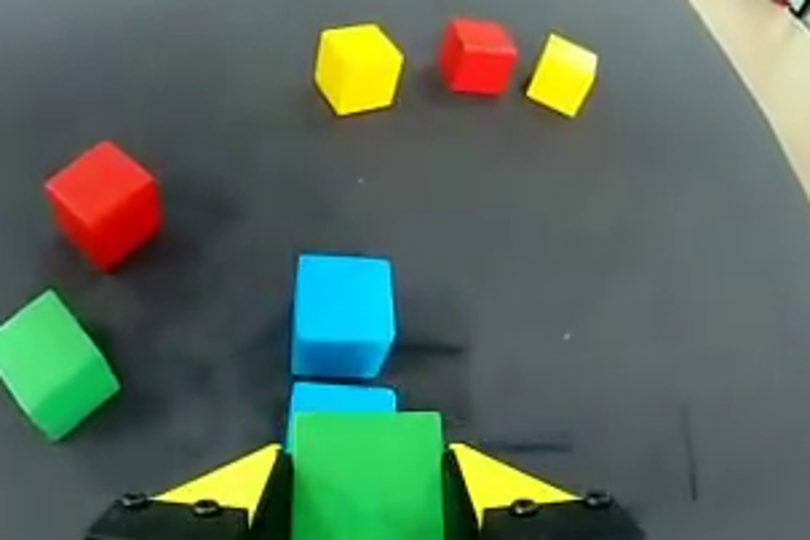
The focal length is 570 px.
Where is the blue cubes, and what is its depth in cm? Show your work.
Position in the image: (346, 311)
Edge pixels: (295, 318), (394, 318)
Size in pixels = 394 - 295 = 99 px
Real size ≈ 3.0 cm
Depth = focal length × real size / size in pixels = 570 × 3.0 / 99 = 17.3 cm
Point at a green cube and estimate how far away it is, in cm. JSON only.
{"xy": [364, 482], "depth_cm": 9.9}
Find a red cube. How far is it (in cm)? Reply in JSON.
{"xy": [477, 57], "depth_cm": 27.8}
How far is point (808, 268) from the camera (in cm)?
28.3
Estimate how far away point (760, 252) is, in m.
0.280
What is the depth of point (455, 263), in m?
0.230
